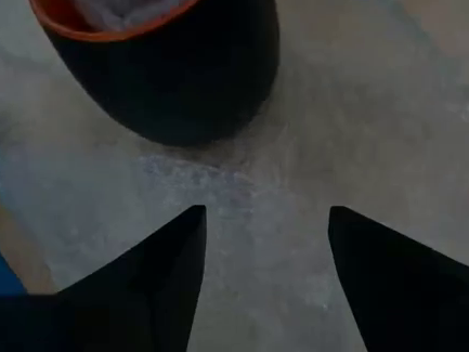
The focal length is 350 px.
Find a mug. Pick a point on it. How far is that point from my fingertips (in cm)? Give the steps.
Where the fingertips would meet: at (265, 221), depth ≈ 11.0 cm
Mug: at (168, 54), depth ≈ 14.4 cm
Ahead = object depth - fingertip depth = 14.4 - 11.0 = 3.4 cm
Right of the fingertips ≈ -3.7 cm
Down from the fingertips ≈ -6.3 cm
Total distance = sqrt(ahead^2 + right^2 + down^2) = sqrt(3.4^2 + (-3.7)^2 + (-6.3)^2) = 8.1 cm
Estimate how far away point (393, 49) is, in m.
0.218
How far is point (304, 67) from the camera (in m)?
0.225
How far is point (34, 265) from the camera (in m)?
0.214
